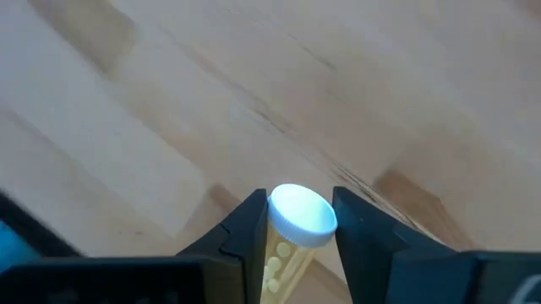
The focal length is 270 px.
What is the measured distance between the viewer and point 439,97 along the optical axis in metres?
0.105

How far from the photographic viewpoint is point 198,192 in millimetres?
137

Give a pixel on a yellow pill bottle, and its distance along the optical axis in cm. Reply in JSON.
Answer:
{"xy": [292, 236], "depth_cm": 8.8}

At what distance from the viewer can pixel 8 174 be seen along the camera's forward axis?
0.161 meters

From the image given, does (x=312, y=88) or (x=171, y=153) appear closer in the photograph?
(x=312, y=88)

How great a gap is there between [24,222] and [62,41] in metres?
0.116

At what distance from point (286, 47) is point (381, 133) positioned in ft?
0.173

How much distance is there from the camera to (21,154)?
156 millimetres

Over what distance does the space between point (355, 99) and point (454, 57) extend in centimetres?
3.8

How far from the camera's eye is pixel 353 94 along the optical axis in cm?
11.1

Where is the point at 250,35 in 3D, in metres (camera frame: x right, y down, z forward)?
(-0.011, -0.049, 0.114)

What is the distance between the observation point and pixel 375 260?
0.068m

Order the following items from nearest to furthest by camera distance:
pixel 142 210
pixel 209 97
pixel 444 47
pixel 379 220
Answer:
pixel 379 220 → pixel 444 47 → pixel 209 97 → pixel 142 210

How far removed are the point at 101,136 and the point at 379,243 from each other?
14.1 centimetres

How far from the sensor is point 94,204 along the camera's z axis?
0.153 meters

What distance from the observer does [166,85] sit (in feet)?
0.416

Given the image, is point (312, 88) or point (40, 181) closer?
point (312, 88)

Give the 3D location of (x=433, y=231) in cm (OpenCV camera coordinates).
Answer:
(6.8, 3.4, 11.7)
